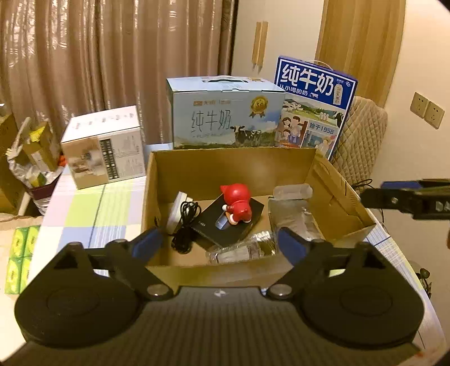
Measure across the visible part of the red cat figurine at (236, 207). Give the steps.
True size ≈ 7.0 cm
Opposite edges: (234, 183), (238, 222)
Size in pixels = √((238 - 234)² + (222 - 183)²) = 39 px
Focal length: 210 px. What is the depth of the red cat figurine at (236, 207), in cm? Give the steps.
Depth = focal length × true size / size in pixels = 210 × 7.0 / 39 = 37.7 cm
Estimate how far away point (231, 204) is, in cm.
37.3
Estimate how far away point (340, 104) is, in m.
0.512
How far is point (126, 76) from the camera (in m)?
1.177
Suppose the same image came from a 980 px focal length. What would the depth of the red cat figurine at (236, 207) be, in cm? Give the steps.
Depth = focal length × true size / size in pixels = 980 × 7.0 / 39 = 175.9 cm
